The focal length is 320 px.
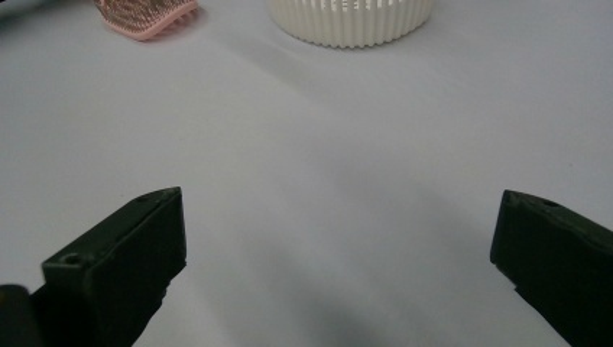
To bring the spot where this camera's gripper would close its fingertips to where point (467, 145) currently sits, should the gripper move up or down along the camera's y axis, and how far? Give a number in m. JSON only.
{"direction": "up", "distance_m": 0.022}

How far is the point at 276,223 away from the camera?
0.162 metres

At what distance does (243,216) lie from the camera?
0.168 metres

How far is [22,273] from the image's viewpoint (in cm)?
16.7

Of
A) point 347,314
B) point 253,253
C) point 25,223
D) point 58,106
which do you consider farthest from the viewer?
point 58,106

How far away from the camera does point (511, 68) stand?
205 millimetres

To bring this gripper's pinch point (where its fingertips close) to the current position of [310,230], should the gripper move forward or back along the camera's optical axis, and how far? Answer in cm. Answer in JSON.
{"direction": "forward", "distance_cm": 4.5}

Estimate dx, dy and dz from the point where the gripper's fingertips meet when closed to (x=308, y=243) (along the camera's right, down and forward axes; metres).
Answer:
(-0.008, 0.028, 0.041)

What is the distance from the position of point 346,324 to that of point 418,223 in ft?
0.190

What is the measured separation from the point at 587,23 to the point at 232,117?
0.847 ft

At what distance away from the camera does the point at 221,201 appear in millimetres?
175

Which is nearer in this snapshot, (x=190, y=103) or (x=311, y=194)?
(x=311, y=194)

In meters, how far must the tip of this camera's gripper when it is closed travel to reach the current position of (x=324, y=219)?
0.051

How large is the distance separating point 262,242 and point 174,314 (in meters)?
0.051

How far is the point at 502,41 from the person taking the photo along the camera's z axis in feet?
0.731

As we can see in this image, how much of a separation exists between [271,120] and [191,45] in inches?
5.21

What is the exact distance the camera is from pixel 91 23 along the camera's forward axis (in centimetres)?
33.8

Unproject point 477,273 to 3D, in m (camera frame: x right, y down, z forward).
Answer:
(0.074, 0.043, 0.134)

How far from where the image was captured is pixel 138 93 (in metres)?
0.249

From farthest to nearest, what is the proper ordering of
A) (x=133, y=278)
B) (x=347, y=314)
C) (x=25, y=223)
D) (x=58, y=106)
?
(x=58, y=106)
(x=25, y=223)
(x=347, y=314)
(x=133, y=278)

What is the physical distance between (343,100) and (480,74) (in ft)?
0.301

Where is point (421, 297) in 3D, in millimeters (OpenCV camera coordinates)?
(49, 52, 132)

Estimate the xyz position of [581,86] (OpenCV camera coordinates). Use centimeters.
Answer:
(16.6, -5.2, 18.8)

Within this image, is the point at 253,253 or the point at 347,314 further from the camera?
the point at 253,253

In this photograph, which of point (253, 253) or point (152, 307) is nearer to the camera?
point (152, 307)

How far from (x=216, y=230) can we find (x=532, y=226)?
0.448 ft

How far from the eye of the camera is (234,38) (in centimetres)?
27.5
